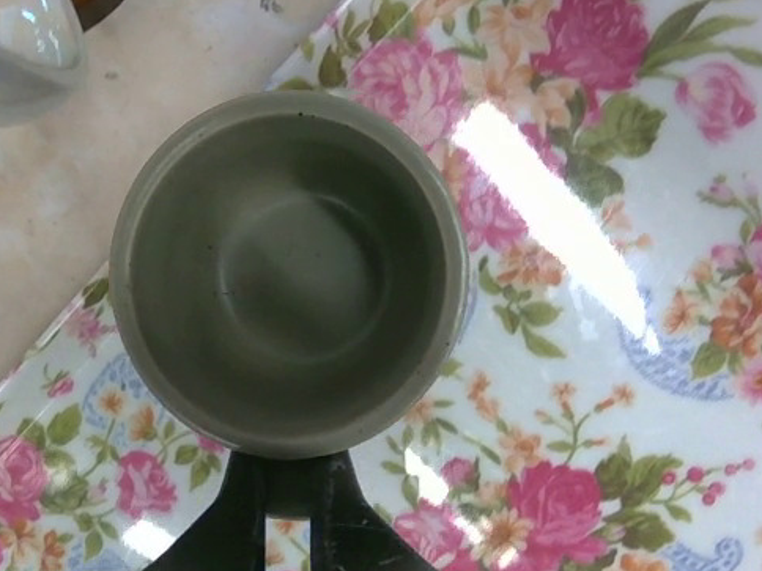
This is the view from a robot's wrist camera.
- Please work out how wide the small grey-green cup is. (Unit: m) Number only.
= 0.066
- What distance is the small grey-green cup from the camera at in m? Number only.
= 0.146
